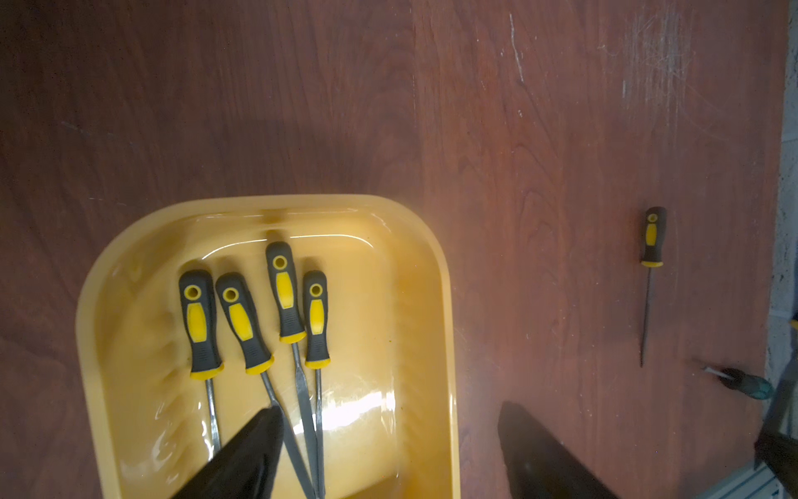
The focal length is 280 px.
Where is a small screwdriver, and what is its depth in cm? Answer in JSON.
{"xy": [658, 213], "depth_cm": 30.4}
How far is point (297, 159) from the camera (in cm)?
19.3
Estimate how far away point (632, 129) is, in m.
0.305
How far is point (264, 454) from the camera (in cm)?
8.0
